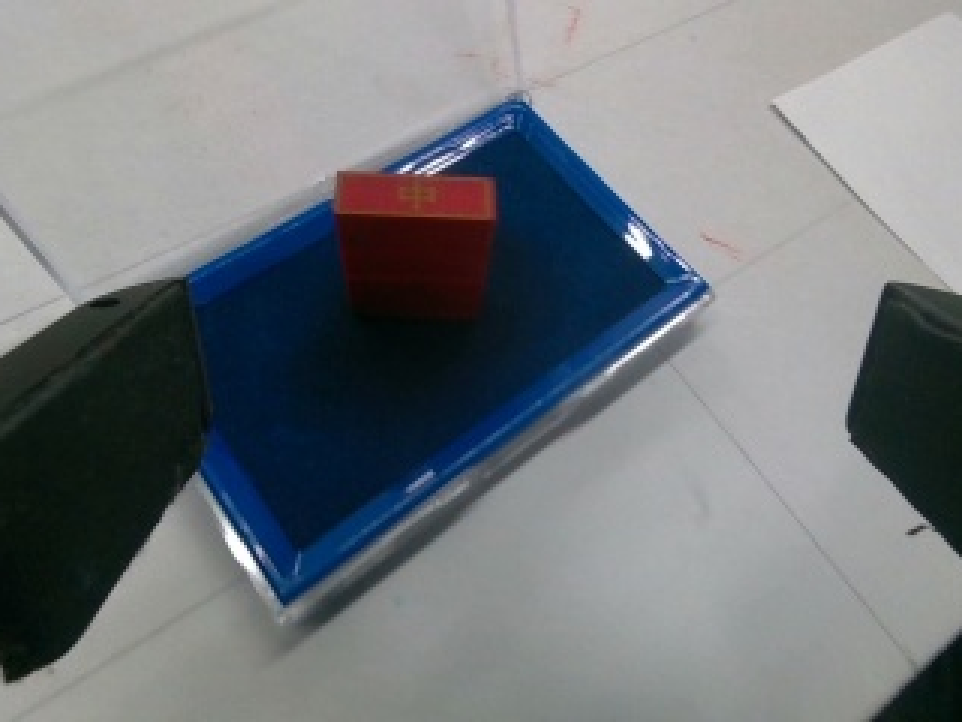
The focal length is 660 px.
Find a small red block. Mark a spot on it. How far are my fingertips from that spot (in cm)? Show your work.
Where the fingertips would meet: at (513, 333), depth ≈ 10.8 cm
Small red block: at (416, 221), depth ≈ 13.0 cm
Ahead = object depth − fingertip depth = 13.0 − 10.8 = 2.2 cm
Right of the fingertips ≈ -1.8 cm
Down from the fingertips ≈ -2.3 cm
Distance = √(ahead² + right² + down²) = √(2.2² + (-1.8)² + (-2.3)²) = 3.7 cm
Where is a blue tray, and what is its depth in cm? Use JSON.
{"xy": [365, 407], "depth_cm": 15.7}
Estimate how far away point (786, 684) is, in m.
0.153
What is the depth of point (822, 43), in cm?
24.6
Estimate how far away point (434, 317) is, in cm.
16.6
